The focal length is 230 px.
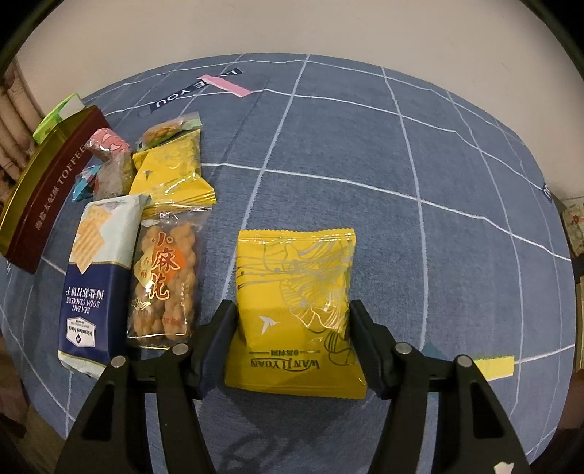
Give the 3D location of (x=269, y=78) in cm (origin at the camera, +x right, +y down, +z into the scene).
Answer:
(-2.8, -22.3, 23.3)

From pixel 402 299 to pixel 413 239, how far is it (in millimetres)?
45

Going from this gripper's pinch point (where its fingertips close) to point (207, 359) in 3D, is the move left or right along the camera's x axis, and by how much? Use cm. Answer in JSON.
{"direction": "left", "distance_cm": 3.1}

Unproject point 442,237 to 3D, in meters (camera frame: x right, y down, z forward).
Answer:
(0.114, -0.008, 0.142)

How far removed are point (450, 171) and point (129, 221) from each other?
0.27 m

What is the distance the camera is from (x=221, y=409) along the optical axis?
0.324ft

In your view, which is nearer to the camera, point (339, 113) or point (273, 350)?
point (273, 350)

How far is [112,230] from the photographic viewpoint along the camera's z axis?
0.11 metres

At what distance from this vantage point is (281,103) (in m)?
0.20

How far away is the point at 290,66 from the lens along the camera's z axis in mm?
251

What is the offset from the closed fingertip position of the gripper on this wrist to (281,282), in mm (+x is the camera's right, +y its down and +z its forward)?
(-6, -20, -20)

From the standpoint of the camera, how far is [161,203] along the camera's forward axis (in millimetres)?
138

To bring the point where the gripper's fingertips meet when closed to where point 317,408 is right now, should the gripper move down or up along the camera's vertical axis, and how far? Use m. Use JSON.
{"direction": "down", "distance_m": 0.052}

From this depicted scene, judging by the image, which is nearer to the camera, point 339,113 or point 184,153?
point 184,153

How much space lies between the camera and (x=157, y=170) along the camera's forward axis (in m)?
0.14

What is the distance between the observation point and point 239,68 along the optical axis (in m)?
0.25

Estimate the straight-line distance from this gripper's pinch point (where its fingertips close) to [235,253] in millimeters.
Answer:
49

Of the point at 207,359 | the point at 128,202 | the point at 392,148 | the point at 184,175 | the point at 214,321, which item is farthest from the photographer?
the point at 392,148

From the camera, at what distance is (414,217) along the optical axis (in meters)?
0.15

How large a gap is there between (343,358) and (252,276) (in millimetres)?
61

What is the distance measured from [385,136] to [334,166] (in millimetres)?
74

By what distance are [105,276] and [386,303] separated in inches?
6.57

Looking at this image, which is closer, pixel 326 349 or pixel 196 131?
pixel 326 349

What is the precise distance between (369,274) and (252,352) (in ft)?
0.27

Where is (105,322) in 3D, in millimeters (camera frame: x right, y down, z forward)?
(-99, 40, 85)

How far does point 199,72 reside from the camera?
0.26 meters

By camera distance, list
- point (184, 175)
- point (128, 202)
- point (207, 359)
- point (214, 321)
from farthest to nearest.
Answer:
point (184, 175)
point (128, 202)
point (214, 321)
point (207, 359)
